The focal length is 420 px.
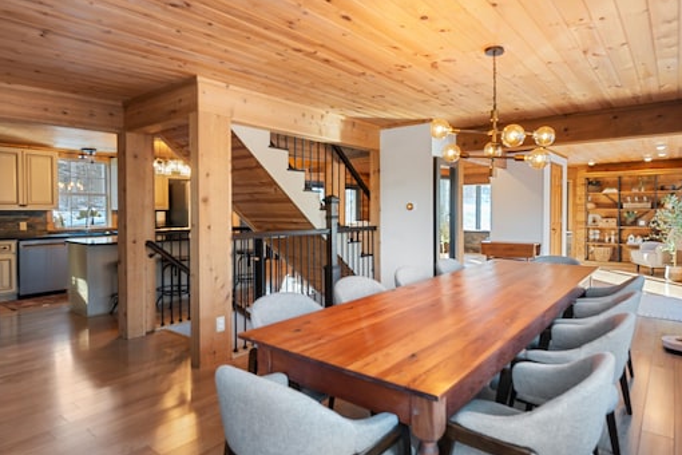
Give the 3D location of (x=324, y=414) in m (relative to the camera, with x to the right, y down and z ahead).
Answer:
(-0.04, 0.52, 1.19)

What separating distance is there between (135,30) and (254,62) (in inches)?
31.0

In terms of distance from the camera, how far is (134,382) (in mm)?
3256

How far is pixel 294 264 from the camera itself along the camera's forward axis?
6122mm

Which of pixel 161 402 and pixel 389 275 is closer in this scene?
pixel 161 402

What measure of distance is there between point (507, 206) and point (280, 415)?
6857mm

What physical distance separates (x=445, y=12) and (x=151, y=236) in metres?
3.54

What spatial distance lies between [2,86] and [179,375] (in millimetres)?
2736

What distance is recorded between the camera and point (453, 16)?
7.04 feet

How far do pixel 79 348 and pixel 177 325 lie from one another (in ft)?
3.24

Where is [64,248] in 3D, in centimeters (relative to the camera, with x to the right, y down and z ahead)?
(-411, 30, 634)

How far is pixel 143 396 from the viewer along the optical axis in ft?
9.87

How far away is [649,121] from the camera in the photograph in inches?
160

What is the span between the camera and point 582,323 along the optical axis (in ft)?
7.54

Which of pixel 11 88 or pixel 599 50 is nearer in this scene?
pixel 599 50

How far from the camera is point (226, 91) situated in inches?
136

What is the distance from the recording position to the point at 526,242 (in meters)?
6.92

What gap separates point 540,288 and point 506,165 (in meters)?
4.68

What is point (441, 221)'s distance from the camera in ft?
16.9

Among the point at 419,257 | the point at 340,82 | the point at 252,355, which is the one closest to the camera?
the point at 252,355

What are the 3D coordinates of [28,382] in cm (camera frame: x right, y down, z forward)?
(-235, 116, 326)

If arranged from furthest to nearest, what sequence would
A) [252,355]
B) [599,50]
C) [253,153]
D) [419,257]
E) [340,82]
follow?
[419,257] > [253,153] > [340,82] > [599,50] > [252,355]

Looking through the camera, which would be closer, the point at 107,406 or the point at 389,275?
the point at 107,406
